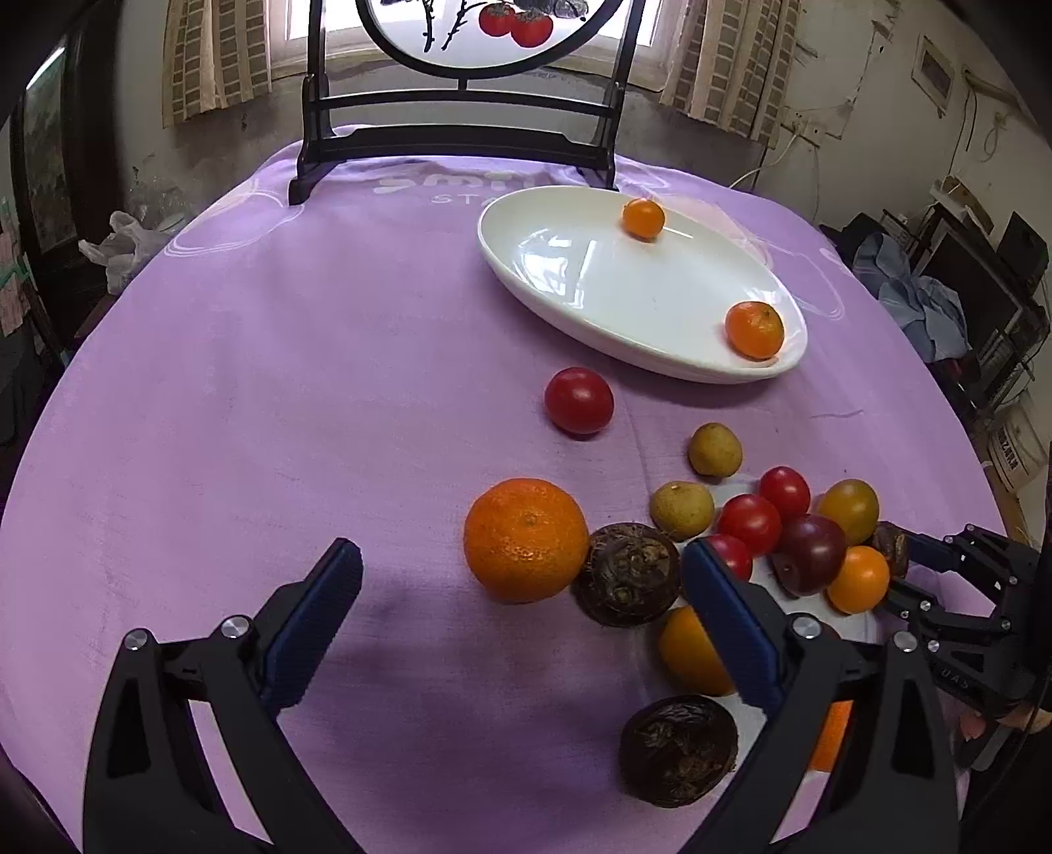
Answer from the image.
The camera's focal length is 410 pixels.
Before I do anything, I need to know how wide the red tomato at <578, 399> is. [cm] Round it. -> 3 centimeters
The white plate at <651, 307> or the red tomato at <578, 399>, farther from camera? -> The white plate
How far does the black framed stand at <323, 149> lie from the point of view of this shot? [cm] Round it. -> 35 centimeters
